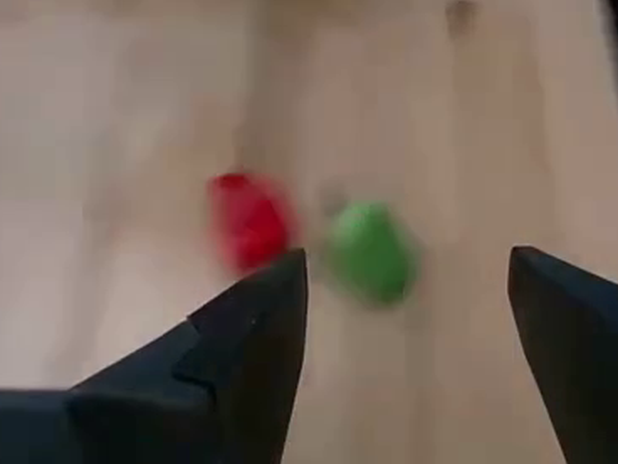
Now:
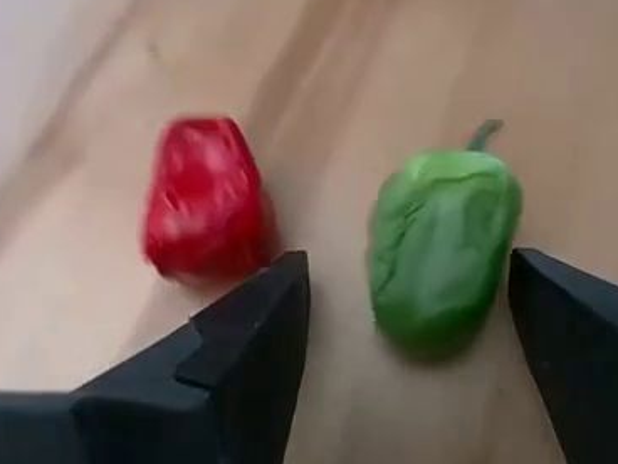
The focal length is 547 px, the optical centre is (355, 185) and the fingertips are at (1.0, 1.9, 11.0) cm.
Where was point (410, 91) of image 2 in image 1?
[328, 135]
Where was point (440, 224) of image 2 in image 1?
[371, 236]
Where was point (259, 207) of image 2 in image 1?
[279, 222]
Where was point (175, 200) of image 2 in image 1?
[241, 228]
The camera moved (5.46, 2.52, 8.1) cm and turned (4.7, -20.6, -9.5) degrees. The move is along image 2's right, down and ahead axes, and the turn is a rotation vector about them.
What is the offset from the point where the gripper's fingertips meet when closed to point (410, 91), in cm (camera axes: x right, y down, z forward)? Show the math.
Match in image 1: (328, 135)
Lens distortion: small
Without the rotation = (328, 135) rotated by (-4.7, 20.6, 9.5) degrees = (535, 192)
Shift in x = 535 - 410 = 125 px
Pixels from centre = 535 - 355 = 180 px
Depth = (focal length · move right - pixels from centre · move ahead) / shift = (547 · 5.46 - 180 · 8.1) / 125 = (2986.62 - 1458) / 125 = 1528.62 / 125 = 12.2 cm
Right of the camera = (x - centre x) · depth / focal length = (410 - 355) · 12.2 / 547 = 1.2 cm
Down from the camera = (y - centre y) · depth / focal length = (91 - 185) · 12.2 / 547 = -2.1 cm
Offset = (right, down, depth) - fingertips = (1.2, -2.1, 12.2) - (1.0, 1.9, 11.0) = (0.2, -4.0, 1.2) cm
Between the fingers? no
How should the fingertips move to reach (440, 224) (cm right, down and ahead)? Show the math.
Match in image 1: (371, 236)
Lens distortion: small
Without the rotation = (371, 236) rotated by (-4.7, 20.6, 9.5) degrees = (566, 307)
Shift in x = 566 - 440 = 126 px
Pixels from centre = 566 - 355 = 211 px
Depth = (focal length · move right - pixels from centre · move ahead) / shift = (547 · 5.46 - 211 · 8.1) / 126 = (2986.62 - 1709.1) / 126 = 1277.52 / 126 = 10.1 cm
Right of the camera = (x - centre x) · depth / focal length = (440 - 355) · 10.1 / 547 = 1.6 cm
Down from the camera = (y - centre y) · depth / focal length = (224 - 185) · 10.1 / 547 = 0.7 cm
Offset = (right, down, depth) - fingertips = (1.6, 0.7, 10.1) - (1.0, 1.9, 11.0) = (0.6, -1.2, -0.9) cm
Between the fingers? maybe
